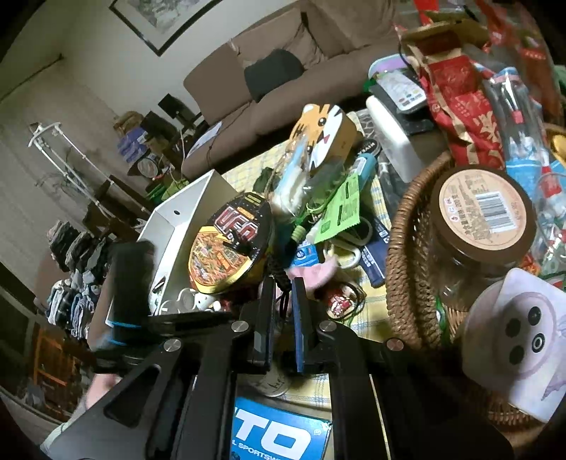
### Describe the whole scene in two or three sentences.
The tilted view shows a messy table covered with a checked cloth and piled with packets, a white box, a wicker basket and many small items. A brown sofa with cushions stands against the wall behind it, and clothes hang on the left side of the room. Dark gripper parts fill the bottom of the view.

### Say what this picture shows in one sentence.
A black gripper reaches over a table cluttered with packets, containers and small household items, with a brown sofa behind it.

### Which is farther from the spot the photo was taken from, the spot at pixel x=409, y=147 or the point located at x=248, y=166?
the point located at x=248, y=166

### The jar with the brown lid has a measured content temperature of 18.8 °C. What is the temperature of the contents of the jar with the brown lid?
The contents of the jar are at 18.8 °C.

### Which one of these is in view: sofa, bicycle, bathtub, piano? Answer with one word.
Sofa

